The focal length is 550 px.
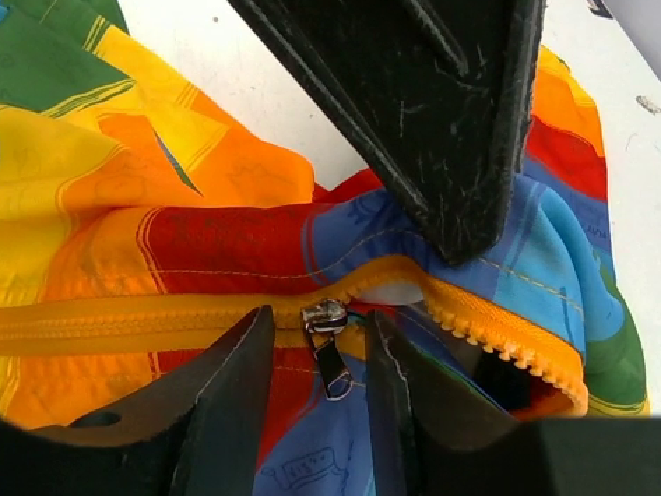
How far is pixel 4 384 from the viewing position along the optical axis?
0.178m

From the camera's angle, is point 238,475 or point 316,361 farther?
point 316,361

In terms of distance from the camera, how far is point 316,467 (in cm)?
16.0

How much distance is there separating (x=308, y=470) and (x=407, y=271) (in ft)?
0.245

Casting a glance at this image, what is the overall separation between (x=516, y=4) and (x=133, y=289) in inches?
4.94

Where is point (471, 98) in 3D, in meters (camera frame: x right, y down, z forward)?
(0.026, -0.027, 0.100)

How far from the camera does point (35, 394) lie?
0.568ft

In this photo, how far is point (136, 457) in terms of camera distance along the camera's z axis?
51mm

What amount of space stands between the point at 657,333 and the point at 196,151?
0.327 m

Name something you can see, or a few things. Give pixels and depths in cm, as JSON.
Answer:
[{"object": "orange zipper tape", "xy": [104, 323], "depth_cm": 16.3}]

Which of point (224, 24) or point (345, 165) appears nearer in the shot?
point (345, 165)

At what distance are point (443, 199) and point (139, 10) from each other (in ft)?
1.148

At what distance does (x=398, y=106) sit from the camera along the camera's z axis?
0.105 m

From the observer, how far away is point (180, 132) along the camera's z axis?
27.4cm

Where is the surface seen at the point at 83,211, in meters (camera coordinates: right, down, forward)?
(-0.082, -0.012, 0.183)

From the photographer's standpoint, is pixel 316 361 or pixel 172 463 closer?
pixel 172 463

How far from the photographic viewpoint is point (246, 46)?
39.7 cm

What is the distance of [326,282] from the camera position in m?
0.142
